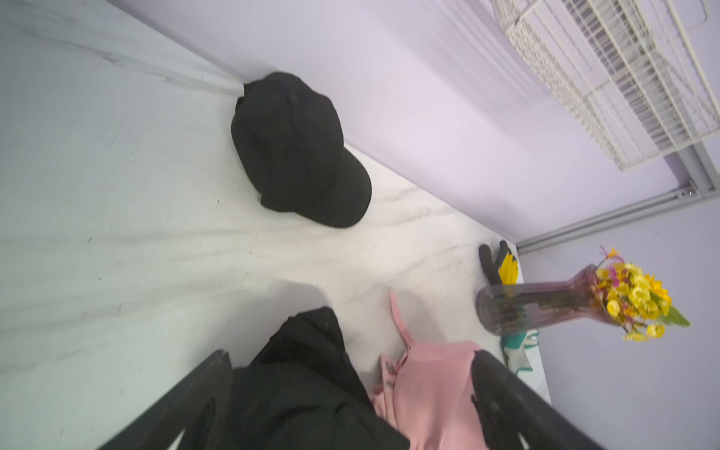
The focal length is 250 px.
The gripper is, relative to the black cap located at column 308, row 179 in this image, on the right.
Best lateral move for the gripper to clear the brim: right.
